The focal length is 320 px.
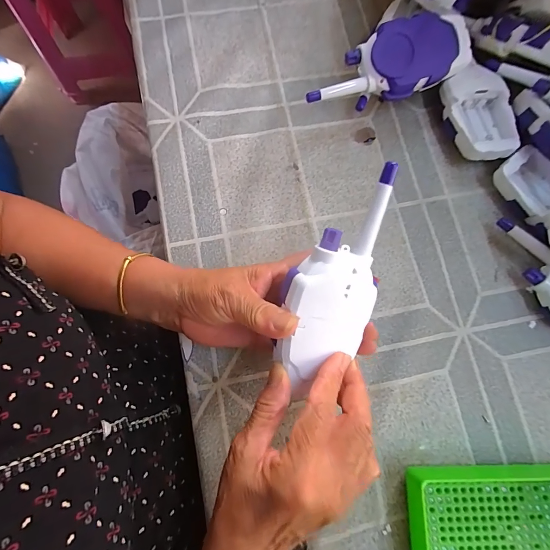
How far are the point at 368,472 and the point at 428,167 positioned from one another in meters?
0.288

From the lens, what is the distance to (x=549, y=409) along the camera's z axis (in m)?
0.281

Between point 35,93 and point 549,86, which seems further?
point 35,93

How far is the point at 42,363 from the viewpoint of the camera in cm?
18.8

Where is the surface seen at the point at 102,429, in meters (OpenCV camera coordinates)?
(-0.110, 0.098, 0.203)

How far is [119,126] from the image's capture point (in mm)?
519

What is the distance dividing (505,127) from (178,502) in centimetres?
47.2

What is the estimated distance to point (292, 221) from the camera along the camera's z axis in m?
0.319

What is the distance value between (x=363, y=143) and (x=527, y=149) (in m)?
0.152

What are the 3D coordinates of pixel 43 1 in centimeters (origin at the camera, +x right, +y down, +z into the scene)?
(-72.7, -86.0, 100.0)

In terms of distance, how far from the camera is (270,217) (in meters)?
0.317

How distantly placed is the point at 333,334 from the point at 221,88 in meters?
0.288

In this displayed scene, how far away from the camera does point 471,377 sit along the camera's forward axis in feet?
0.943

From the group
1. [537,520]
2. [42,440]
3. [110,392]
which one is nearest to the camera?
[42,440]

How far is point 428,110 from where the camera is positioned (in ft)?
1.128

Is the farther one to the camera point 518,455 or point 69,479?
point 518,455

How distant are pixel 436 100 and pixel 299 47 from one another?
0.161 meters

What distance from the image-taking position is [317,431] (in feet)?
0.618

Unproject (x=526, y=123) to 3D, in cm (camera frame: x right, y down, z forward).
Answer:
(24.1, -14.5, 30.4)

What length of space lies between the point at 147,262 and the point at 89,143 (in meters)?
0.338

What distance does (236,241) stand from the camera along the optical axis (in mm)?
310

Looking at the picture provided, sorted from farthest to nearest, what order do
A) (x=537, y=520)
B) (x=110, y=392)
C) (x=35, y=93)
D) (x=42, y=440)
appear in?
(x=35, y=93) → (x=537, y=520) → (x=110, y=392) → (x=42, y=440)

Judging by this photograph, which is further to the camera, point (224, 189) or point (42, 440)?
point (224, 189)
